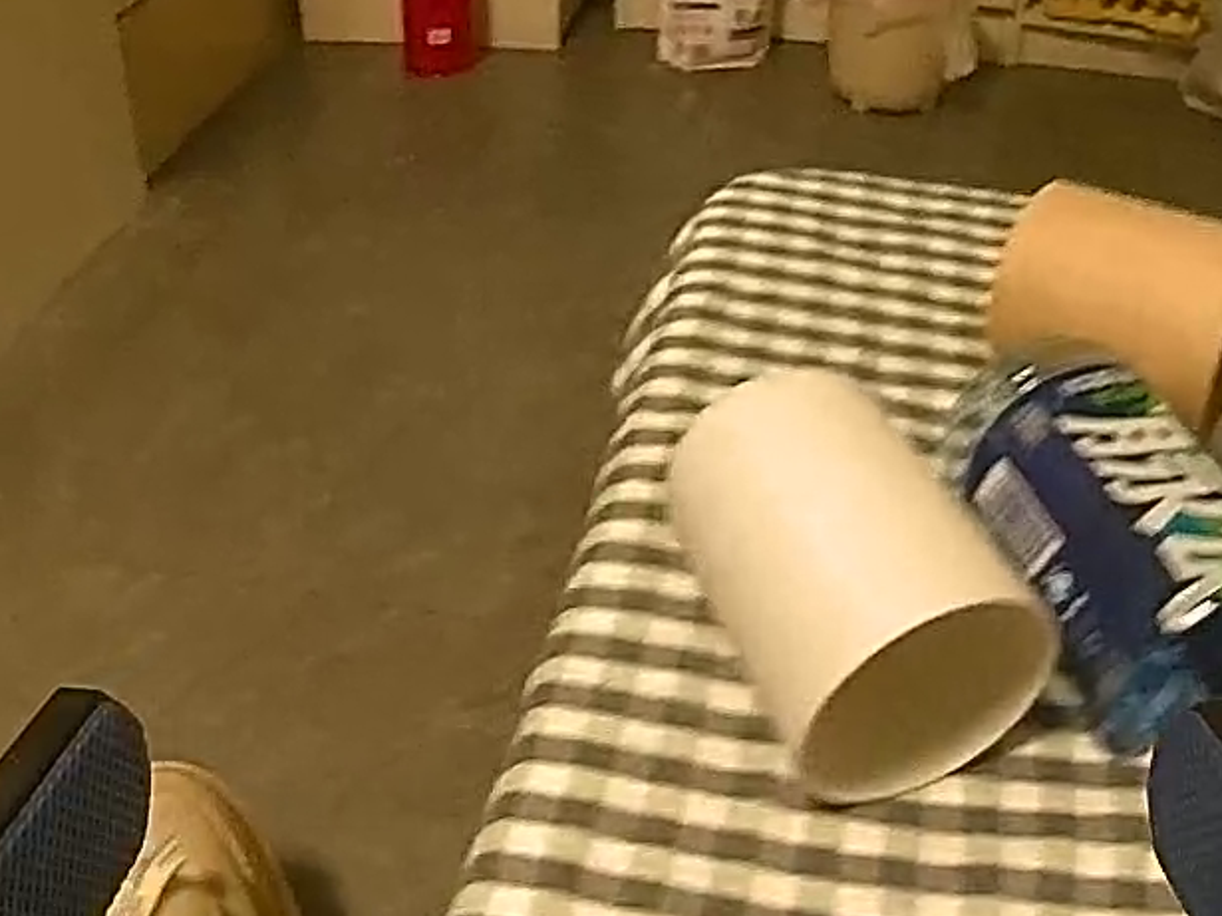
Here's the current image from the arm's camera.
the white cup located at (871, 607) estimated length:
11.6 centimeters
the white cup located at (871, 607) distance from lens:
26.1 centimeters
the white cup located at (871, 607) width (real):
6.5 centimeters
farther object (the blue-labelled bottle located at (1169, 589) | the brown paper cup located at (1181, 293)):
the brown paper cup
